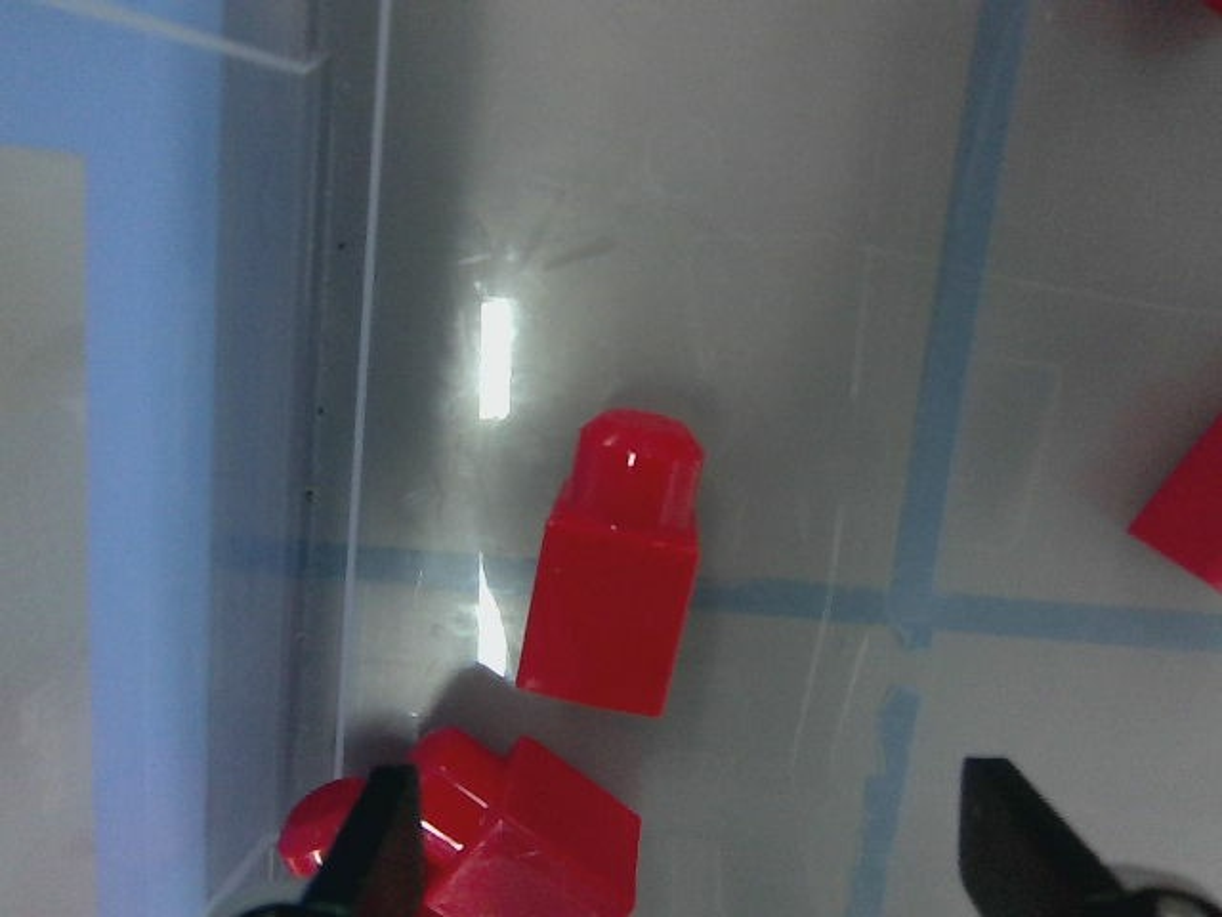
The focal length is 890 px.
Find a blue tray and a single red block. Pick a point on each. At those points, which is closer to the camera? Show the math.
Blue tray: at (113, 480), depth ~ 15.0 cm
Single red block: at (611, 574), depth ~ 17.4 cm
Compare the depths: 15.0 < 17.4
Answer: blue tray
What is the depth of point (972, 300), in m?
0.194
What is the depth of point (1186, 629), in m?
0.211
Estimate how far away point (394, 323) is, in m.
0.201
